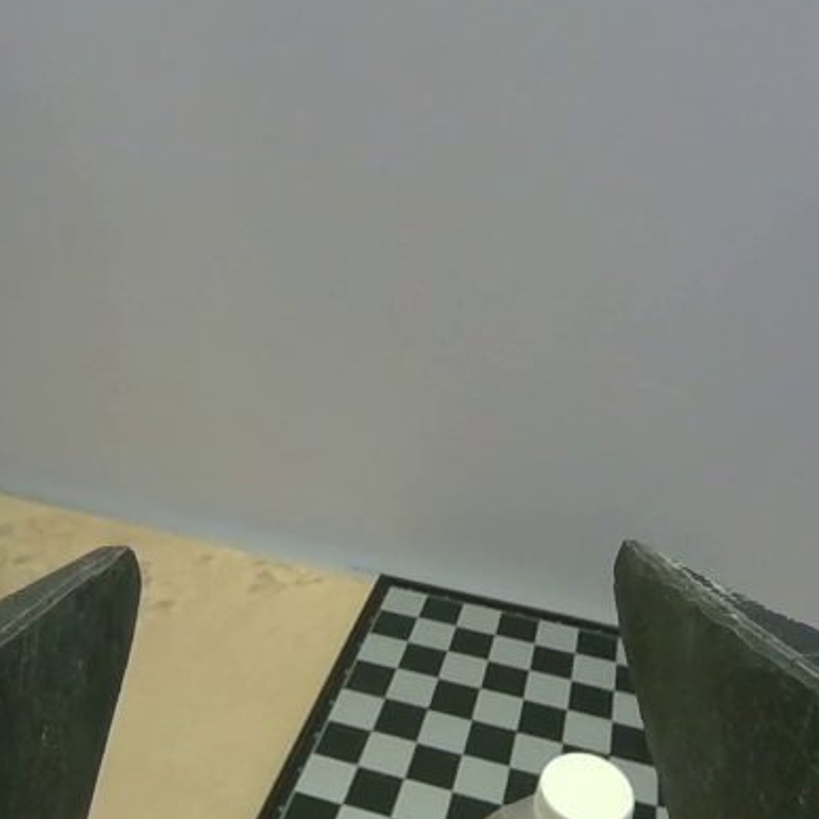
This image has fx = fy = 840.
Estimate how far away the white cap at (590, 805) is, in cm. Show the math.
Real span ≈ 4.0 cm
Endpoints: (534, 805), (633, 805)
Span in pixels = 633 - 534 = 99 px
Depth = focal length · real span / span in pixels = 840 · 4.0 / 99 = 33.9 cm
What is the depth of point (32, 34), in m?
0.72
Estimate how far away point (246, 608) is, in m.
0.79
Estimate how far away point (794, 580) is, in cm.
73.5
